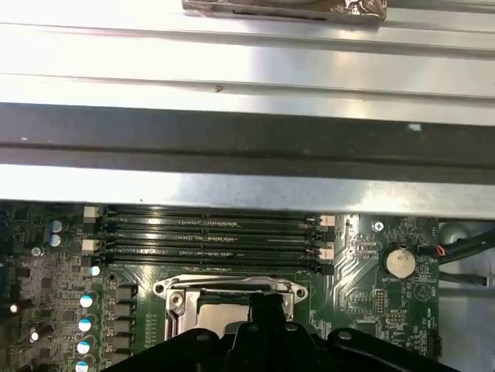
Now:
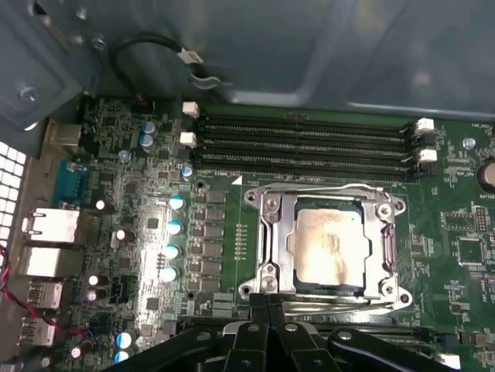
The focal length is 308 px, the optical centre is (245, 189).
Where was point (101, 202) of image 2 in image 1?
[14, 306]
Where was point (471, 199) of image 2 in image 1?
[373, 283]
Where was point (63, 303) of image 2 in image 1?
out of view
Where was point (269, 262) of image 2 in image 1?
hidden
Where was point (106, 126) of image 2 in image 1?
[18, 220]
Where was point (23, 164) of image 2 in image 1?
out of view
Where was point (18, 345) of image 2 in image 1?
out of view
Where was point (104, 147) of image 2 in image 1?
[18, 242]
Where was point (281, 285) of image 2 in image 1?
out of view
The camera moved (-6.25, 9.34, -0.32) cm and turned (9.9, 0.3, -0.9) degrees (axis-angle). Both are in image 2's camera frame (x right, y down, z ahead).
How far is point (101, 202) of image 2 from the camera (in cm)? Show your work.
Same point in image 1: (14, 306)
Lens distortion: small
Without the rotation = (14, 306) rotated by (-9.9, -0.3, 0.9) degrees = (-11, 368)
Disparity in y = 368 - 202 = 166 px
Pixels from centre = 368 - 189 = 179 px
Depth = (focal length * move down - pixels from centre * move ahead) / disparity = (308 * 9.34 - 179 * (-0.32)) / 166 = (2876.72 - (-57.28)) / 166 = 2934 / 166 = 17.7 cm
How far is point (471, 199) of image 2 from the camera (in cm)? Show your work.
Same point in image 1: (373, 283)
Lens distortion: small
Without the rotation = (373, 283) rotated by (-9.9, -0.3, 0.9) degrees = (378, 347)
Disparity in y = 347 - 199 = 148 px
Pixels from centre = 347 - 189 = 158 px
Depth = (focal length * move down - pixels from centre * move ahead) / disparity = (308 * 9.34 - 158 * (-0.32)) / 148 = (2876.72 - (-50.56)) / 148 = 2927.28 / 148 = 19.8 cm
